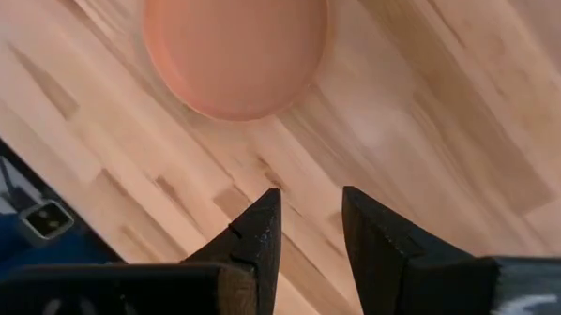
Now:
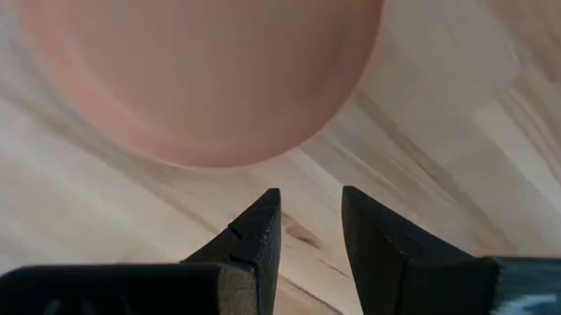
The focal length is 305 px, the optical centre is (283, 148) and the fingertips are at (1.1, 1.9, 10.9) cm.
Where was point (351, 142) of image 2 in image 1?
[308, 118]
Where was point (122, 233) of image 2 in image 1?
[164, 158]
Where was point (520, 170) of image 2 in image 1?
[421, 158]
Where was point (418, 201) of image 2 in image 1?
[354, 171]
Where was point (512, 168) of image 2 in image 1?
[416, 156]
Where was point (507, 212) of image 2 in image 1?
[415, 190]
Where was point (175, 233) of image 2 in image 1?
[196, 163]
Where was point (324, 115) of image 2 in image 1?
[292, 96]
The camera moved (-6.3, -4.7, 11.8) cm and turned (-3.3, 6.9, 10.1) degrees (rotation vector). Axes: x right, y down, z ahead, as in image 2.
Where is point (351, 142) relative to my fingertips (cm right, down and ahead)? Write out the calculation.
In image 1: (308, 118)
Lens distortion: small
With the camera's turn undone = (308, 118) rotated by (3.3, -6.9, -10.1) degrees = (264, 100)
Disparity in x = 264 - 351 = -87 px
Pixels from centre = 264 - 283 = -19 px
Depth = (focal length × move right - pixels from centre × move ahead) / disparity = (305 × (-6.3) - (-19) × 11.8) / (-87) = (-1921.5 - (-224.2)) / (-87) = -1697.3 / (-87) = 19.5 cm
Right of the camera = (x - centre x) × depth / focal length = (351 - 283) × 19.5 / 305 = 4.3 cm
Down from the camera = (y - centre y) × depth / focal length = (142 - 148) × 19.5 / 305 = -0.4 cm
From the fingertips = (right, down, depth) - fingertips = (4.3, -0.4, 19.5) - (1.1, 1.9, 10.9) = (3.2, -2.3, 8.6) cm
Between the fingers? no
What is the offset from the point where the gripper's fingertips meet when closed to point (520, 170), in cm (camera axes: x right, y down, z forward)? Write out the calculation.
In image 1: (421, 158)
Lens distortion: small
With the camera's turn undone = (421, 158) rotated by (3.3, -6.9, -10.1) degrees = (377, 120)
Disparity in x = 377 - 520 = -143 px
Pixels from centre = 377 - 283 = 94 px
Depth = (focal length × move right - pixels from centre × move ahead) / disparity = (305 × (-6.3) - 94 × 11.8) / (-143) = (-1921.5 - 1109.2) / (-143) = -3030.7 / (-143) = 21.2 cm
Right of the camera ≈ 16.7 cm
Down from the camera ≈ 1.5 cm
From the fingertips = (right, down, depth) - fingertips = (16.7, 1.5, 21.2) - (1.1, 1.9, 10.9) = (15.6, -0.4, 10.3) cm
Between the fingers? no
